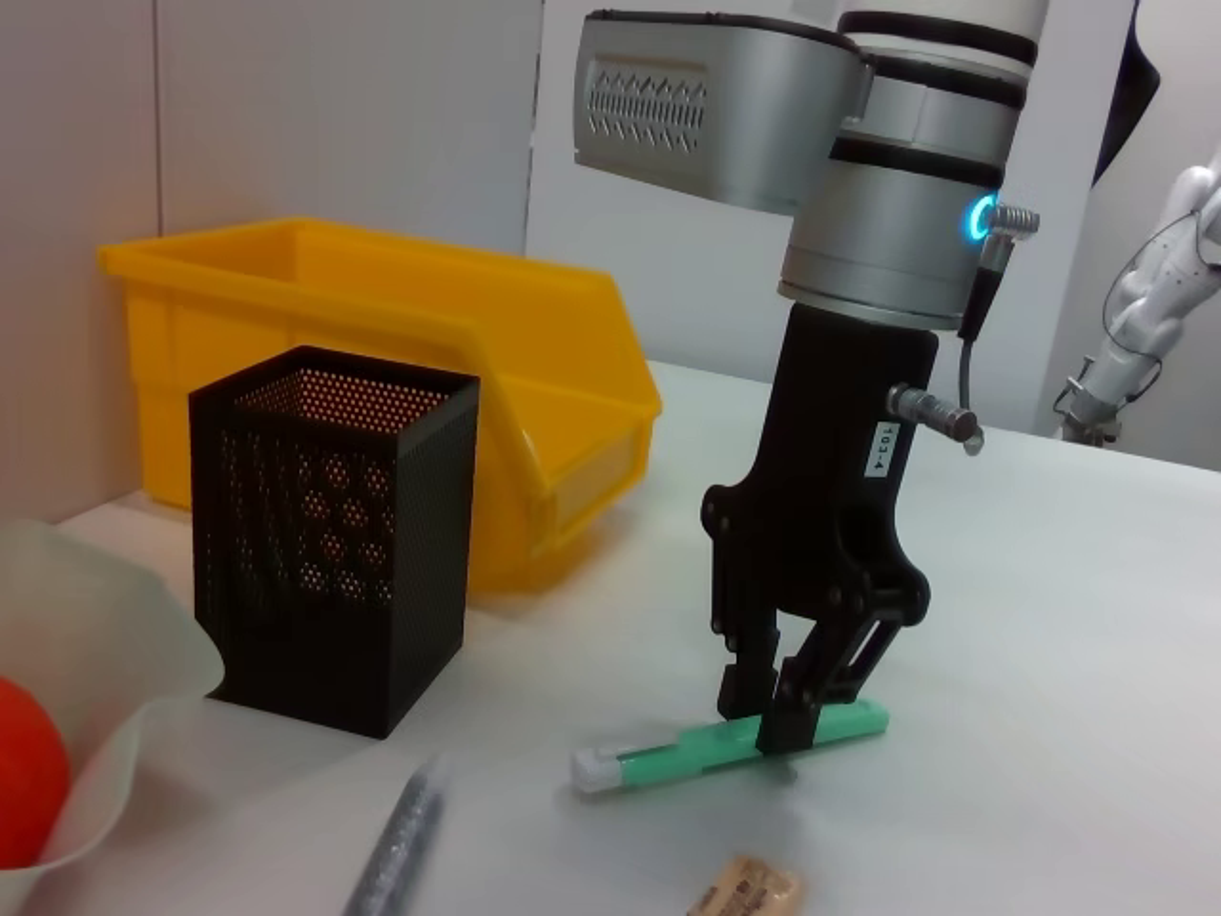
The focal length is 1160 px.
Q1. Jaw opening for the pen holder seen at (332, 458)?
A) 6.0 cm B) 9.7 cm
A1. B)

